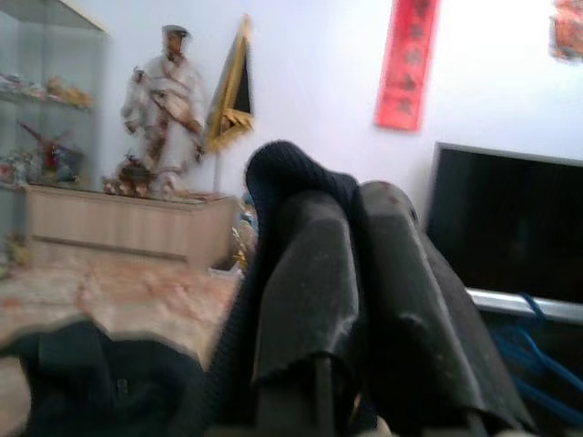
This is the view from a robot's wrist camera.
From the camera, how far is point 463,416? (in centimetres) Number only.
6.2
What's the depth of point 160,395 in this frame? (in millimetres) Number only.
337
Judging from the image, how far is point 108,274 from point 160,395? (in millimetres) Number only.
572
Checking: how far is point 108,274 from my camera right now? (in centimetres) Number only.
82.6
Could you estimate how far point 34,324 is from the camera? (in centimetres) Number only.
55.1
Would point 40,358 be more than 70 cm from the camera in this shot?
No.
